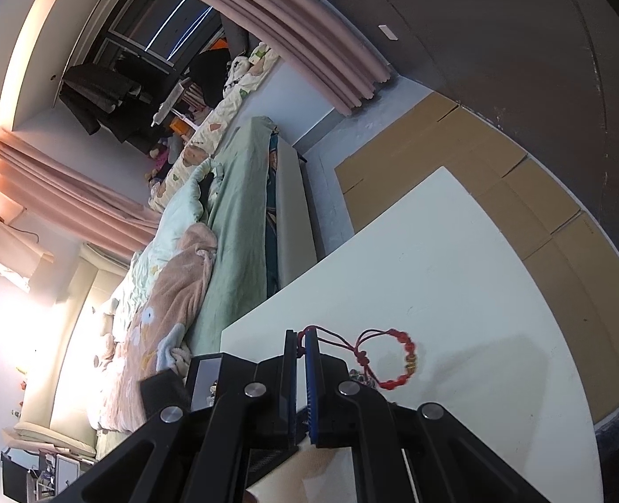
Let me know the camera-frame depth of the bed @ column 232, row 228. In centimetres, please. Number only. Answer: 73.8
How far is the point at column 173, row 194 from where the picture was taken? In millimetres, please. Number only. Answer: 1886
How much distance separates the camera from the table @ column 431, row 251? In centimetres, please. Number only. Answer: 24.5
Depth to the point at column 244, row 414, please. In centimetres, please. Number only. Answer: 6.7
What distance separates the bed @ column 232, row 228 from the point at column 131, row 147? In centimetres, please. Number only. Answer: 241.0
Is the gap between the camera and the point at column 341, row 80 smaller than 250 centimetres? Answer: Yep
